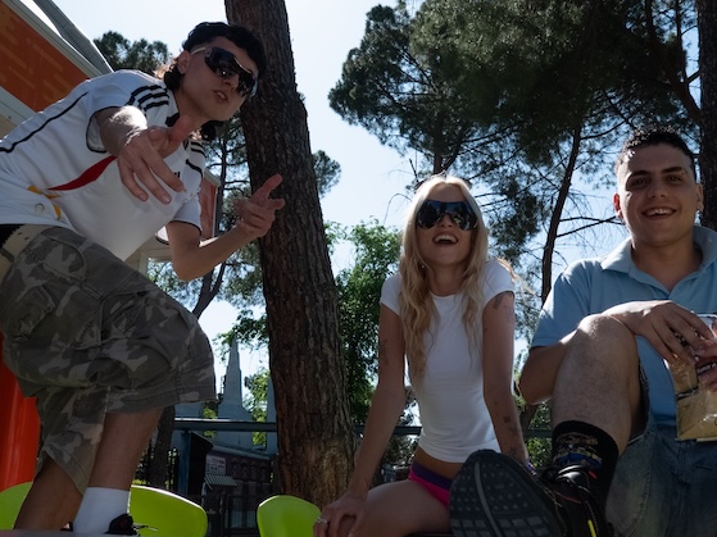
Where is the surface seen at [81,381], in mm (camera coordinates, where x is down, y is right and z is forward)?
(275, -674, 2058)

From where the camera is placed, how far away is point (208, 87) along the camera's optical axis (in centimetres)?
252

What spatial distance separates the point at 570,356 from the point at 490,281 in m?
1.17

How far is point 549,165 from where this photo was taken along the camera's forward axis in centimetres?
1228

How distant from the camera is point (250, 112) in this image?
431 cm

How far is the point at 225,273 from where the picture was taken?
18.7 meters

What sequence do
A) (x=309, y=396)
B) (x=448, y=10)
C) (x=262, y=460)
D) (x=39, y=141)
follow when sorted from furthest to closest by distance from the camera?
(x=262, y=460), (x=448, y=10), (x=309, y=396), (x=39, y=141)

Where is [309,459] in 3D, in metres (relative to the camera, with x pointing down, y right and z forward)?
(0.89, -0.23, 3.88)

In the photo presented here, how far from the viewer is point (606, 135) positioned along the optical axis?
1163 cm

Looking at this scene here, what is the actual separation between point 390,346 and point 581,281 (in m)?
0.76

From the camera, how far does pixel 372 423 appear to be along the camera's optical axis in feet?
9.28

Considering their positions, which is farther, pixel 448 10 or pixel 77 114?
pixel 448 10

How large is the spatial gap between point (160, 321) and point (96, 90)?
0.70m

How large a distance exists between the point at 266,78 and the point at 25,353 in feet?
8.49

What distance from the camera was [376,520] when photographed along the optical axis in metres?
2.38

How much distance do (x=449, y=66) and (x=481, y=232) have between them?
8.80 m

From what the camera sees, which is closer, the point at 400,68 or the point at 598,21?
the point at 598,21

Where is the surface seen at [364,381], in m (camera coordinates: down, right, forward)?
(2.65, 0.16, 19.54)

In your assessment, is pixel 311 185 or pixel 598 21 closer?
pixel 311 185

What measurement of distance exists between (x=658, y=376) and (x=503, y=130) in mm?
10530

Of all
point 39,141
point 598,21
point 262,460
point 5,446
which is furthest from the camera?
point 262,460

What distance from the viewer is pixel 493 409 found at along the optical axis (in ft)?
8.75

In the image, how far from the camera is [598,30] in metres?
9.45
